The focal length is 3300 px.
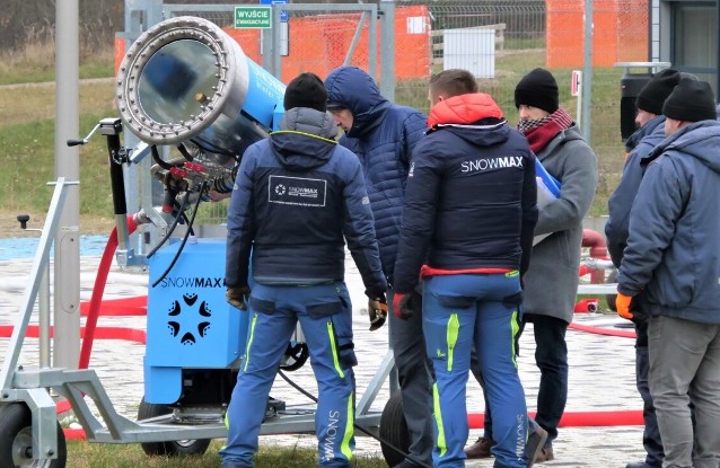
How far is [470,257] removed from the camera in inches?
538

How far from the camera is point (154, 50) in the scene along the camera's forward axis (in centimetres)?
1469

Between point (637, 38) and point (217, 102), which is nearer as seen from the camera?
point (217, 102)

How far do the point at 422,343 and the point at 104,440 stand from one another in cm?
157

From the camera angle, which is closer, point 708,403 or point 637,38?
point 708,403

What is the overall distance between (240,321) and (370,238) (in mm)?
1207

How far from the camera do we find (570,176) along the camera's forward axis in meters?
15.1

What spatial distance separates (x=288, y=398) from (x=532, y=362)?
335cm

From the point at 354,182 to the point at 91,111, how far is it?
46.7m

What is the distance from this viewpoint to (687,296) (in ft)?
43.0

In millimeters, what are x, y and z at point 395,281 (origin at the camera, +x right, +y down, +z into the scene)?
(147, 196, 13671)

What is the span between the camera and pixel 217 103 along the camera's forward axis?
14.3 metres

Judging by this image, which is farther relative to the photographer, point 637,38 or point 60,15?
point 637,38

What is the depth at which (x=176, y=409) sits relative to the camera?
1511 cm

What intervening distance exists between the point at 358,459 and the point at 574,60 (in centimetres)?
2725

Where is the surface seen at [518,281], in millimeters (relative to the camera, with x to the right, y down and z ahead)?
(665, 199, 13849)

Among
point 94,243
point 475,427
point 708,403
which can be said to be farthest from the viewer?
point 94,243

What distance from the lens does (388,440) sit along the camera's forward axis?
601 inches

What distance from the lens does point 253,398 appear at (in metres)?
14.0

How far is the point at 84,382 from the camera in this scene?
46.6 feet

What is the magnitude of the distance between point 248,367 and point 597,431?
13.1 feet

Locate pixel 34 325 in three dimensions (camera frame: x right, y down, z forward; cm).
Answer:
(-256, 72, 2601)

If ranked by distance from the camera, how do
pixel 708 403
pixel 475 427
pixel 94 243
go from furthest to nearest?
pixel 94 243
pixel 475 427
pixel 708 403
